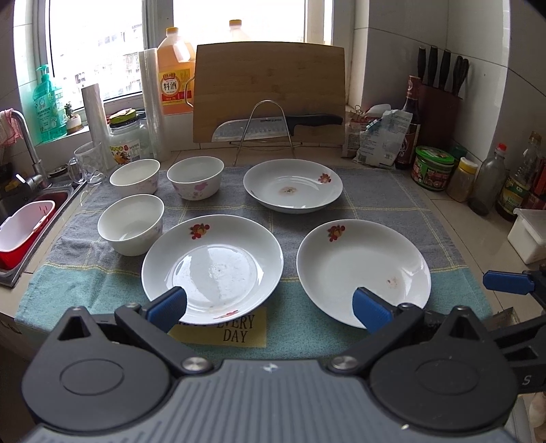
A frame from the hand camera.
Prompt: Which is further off, the spot at pixel (x=109, y=101) or the spot at pixel (x=441, y=290)? Reply in plain English.
Response: Given the spot at pixel (x=109, y=101) and the spot at pixel (x=441, y=290), the farther one from the lens is the spot at pixel (x=109, y=101).

Prompt: Can you tell how far the spot at pixel (x=400, y=53) is from the camera in m? Reply in plain English.
Response: In this image, the depth of the spot at pixel (x=400, y=53) is roughly 0.477 m.

Prompt: Pick the farther one: the spot at pixel (x=116, y=410) or the spot at pixel (x=212, y=112). Reply in plain English.
Response: Of the spot at pixel (x=116, y=410) and the spot at pixel (x=212, y=112), the more remote from the camera is the spot at pixel (x=212, y=112).

